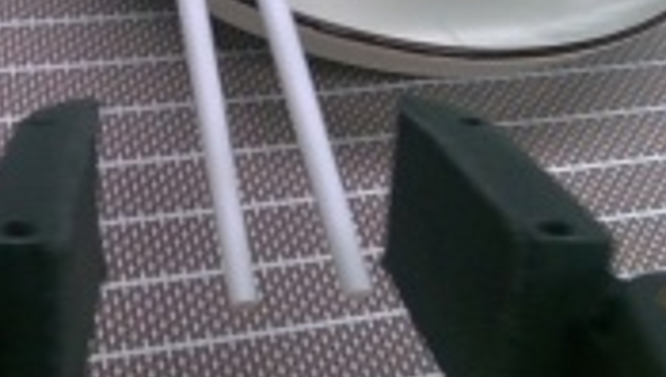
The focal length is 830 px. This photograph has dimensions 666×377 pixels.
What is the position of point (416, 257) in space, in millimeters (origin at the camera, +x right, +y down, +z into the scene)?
(9, 8, 101)

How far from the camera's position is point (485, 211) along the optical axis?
0.085 meters

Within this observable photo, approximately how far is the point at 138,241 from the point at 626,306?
0.097 meters

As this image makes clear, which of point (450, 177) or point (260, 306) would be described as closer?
point (450, 177)

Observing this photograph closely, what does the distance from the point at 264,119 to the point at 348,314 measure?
0.045 metres

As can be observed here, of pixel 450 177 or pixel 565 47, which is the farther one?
pixel 565 47

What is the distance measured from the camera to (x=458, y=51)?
0.158m

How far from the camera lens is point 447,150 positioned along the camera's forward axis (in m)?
0.093

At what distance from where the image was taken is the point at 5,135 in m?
0.156

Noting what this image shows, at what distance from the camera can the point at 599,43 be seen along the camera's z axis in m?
0.169

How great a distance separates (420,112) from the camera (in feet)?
0.335

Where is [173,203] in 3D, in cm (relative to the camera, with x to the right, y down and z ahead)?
(-3.1, 0.3, 16.0)

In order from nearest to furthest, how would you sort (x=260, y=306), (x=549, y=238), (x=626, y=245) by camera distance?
(x=549, y=238), (x=260, y=306), (x=626, y=245)

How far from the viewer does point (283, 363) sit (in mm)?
151

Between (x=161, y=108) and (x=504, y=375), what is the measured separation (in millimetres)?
105

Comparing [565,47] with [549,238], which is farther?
[565,47]

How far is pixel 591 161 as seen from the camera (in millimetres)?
196

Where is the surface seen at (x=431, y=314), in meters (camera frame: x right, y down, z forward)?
(0.010, 0.014, 0.099)

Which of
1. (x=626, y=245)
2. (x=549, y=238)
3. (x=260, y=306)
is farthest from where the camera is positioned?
(x=626, y=245)

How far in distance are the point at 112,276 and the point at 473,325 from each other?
81 mm

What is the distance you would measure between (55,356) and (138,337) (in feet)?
0.241

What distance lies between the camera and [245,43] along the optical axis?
0.608 ft
